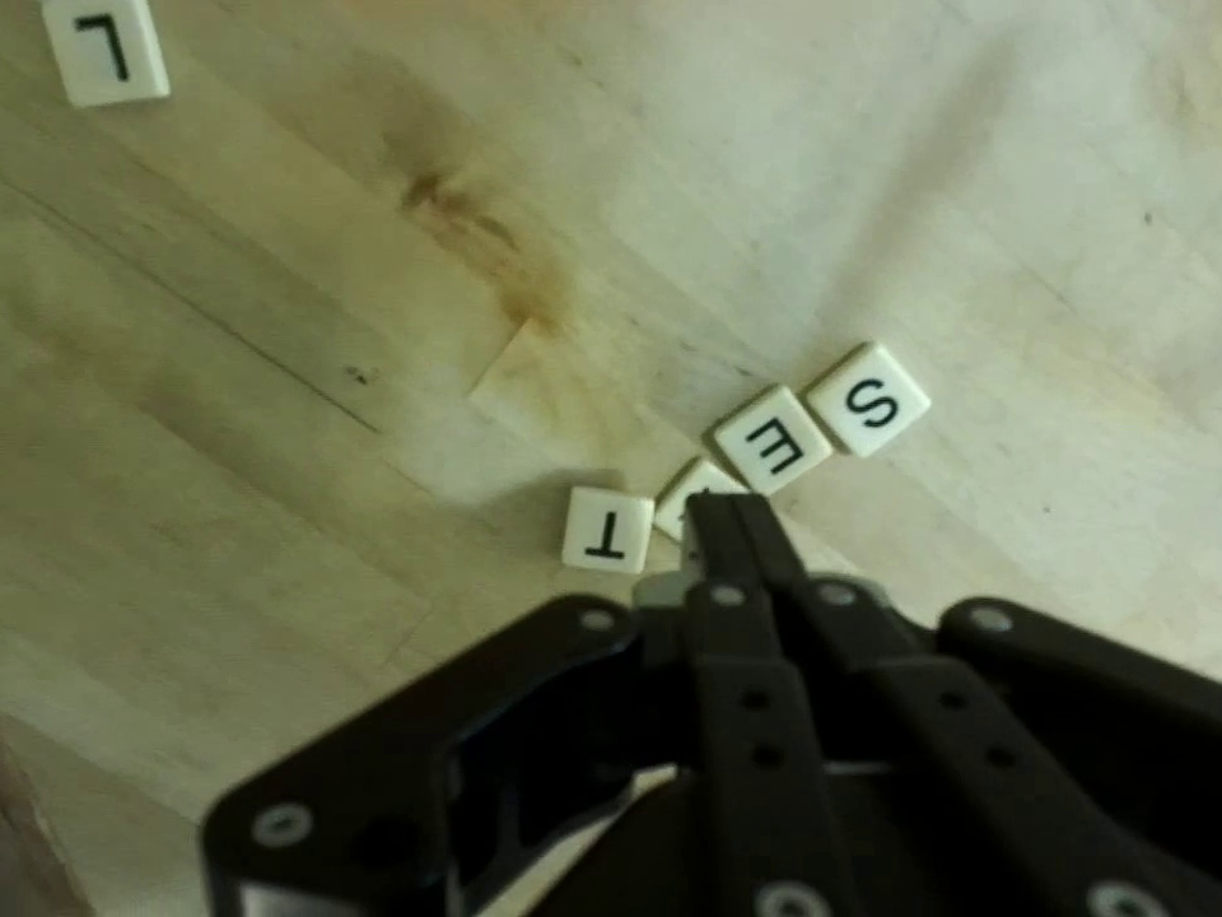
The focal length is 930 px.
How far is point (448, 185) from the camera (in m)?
0.185
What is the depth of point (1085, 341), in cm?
19.3
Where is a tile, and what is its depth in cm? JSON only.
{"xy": [769, 437], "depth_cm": 20.0}
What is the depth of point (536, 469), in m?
0.208
